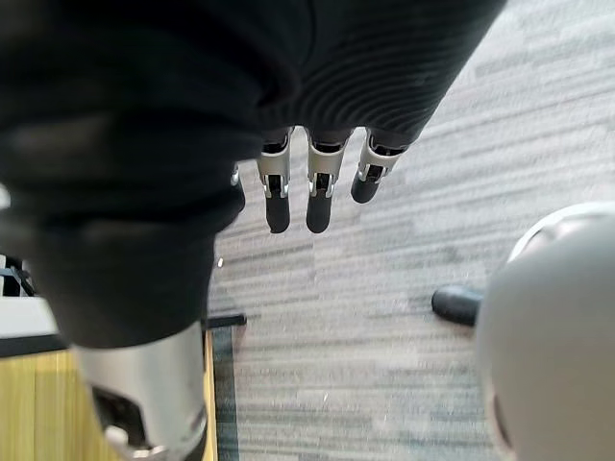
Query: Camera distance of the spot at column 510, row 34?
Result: 530 mm
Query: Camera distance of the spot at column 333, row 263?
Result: 600 mm
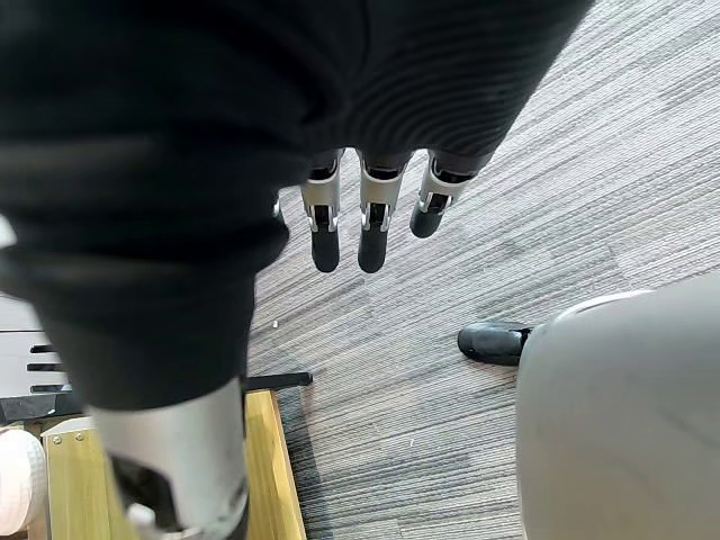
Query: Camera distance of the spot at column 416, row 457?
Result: 571 mm
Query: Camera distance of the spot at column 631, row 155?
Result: 479 mm
